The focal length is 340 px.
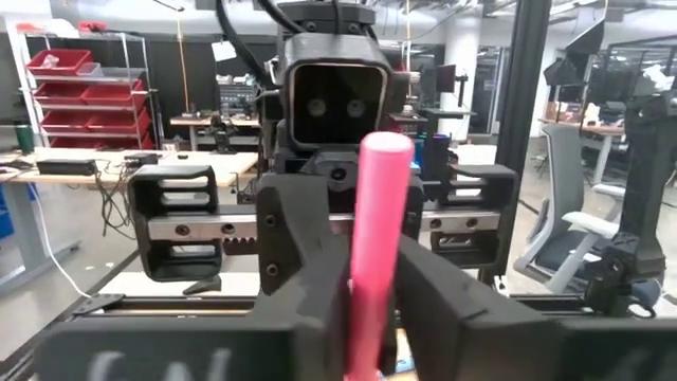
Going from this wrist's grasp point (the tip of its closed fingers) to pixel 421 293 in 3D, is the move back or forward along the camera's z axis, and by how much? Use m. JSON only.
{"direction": "back", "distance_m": 0.032}

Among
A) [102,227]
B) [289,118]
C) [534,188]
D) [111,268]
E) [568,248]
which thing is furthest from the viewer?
[534,188]

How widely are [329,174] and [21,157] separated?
8.588ft

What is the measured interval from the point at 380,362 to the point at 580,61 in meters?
5.269

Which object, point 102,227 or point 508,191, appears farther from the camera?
point 102,227

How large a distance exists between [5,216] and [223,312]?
10.398 feet

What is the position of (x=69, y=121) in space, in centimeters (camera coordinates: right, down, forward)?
(-337.1, -89.7, 419.6)

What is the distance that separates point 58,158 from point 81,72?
2856 millimetres

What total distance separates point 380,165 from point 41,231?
3098mm

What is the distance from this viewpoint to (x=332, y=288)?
2.74 inches

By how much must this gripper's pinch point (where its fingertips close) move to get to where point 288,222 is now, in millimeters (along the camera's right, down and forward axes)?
(-31, -8, 23)

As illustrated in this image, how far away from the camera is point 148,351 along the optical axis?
36 millimetres

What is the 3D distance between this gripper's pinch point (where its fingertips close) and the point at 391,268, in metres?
0.030

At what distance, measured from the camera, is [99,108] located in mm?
4183

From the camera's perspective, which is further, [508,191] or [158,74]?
[158,74]

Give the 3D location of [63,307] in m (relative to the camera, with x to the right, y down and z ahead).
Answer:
(-1.642, 0.674, 2.005)

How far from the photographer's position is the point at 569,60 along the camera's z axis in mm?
4250

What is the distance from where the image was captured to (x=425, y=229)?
6.88 inches

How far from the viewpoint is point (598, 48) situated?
12.968 ft

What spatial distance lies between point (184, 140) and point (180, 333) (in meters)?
5.033

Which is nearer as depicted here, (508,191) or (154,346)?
(154,346)

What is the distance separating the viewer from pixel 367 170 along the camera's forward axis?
2.66 inches

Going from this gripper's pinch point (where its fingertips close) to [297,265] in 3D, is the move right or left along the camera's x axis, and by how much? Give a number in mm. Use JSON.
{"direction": "left", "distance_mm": 29}

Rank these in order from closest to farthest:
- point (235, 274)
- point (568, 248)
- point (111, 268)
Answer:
point (235, 274)
point (568, 248)
point (111, 268)

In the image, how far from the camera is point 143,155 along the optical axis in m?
1.936

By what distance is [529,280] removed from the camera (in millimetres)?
1688

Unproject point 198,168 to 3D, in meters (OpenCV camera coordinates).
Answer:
(-0.065, -0.011, 0.154)
